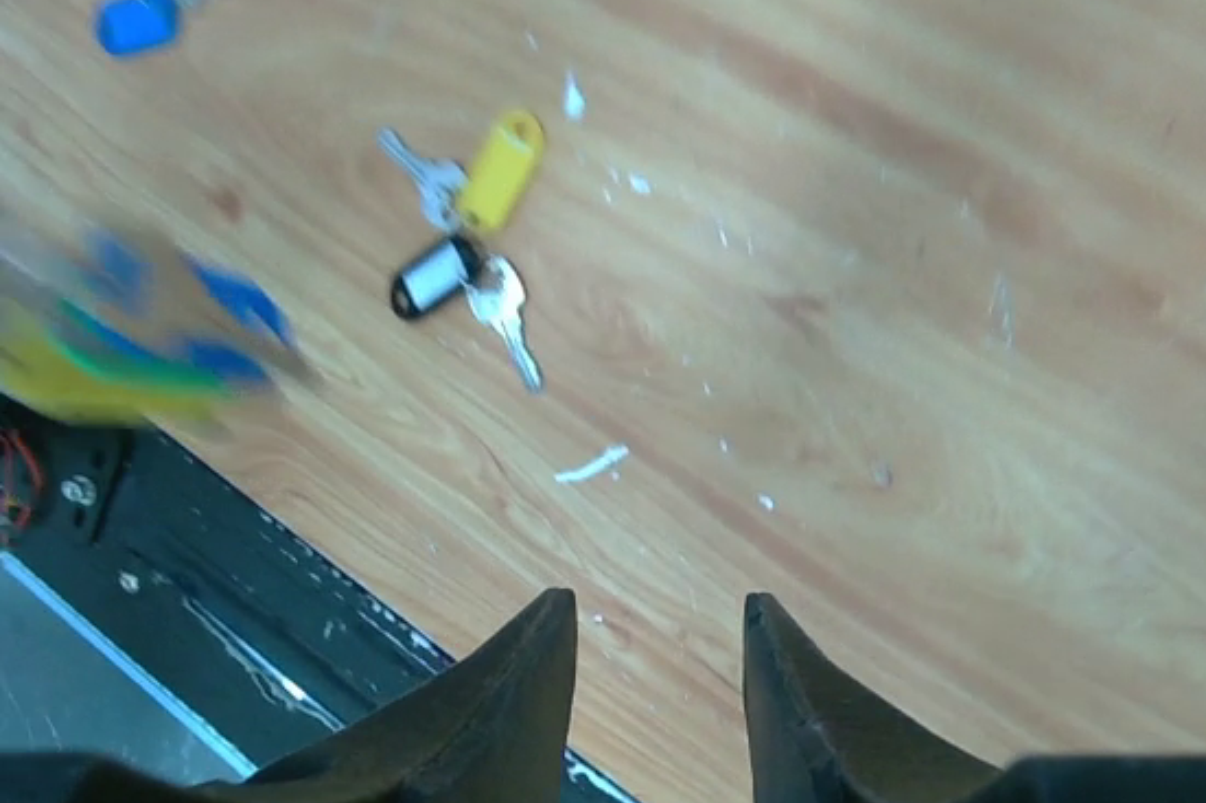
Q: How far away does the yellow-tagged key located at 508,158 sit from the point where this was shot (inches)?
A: 12.8 inches
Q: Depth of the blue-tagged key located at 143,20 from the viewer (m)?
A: 0.373 meters
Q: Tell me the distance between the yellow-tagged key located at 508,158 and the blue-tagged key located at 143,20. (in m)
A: 0.198 meters
